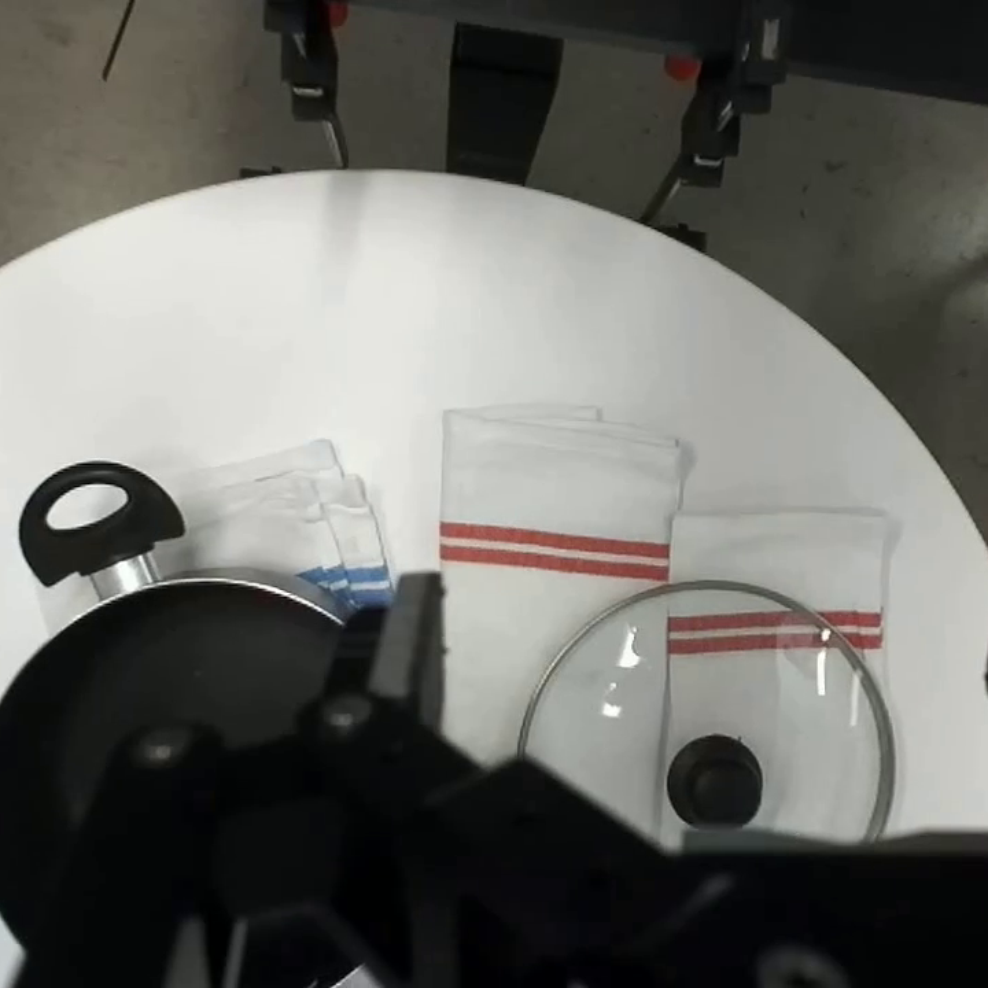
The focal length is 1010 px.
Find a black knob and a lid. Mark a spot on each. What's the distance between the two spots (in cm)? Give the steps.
Black knob: pixel (715, 766), depth ≈ 63.5 cm
Lid: pixel (708, 711), depth ≈ 66.2 cm
Offset across the image ≈ 2.9 cm
Depth offset = 66.2 - 63.5 = 2.7 cm
Straight-line distance = √(offset across the image² + depth offset²) = √(2.9² + 2.7²) = 4.0 cm
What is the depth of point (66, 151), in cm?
140.6
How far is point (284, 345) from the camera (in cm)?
64.3
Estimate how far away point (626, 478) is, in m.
0.652
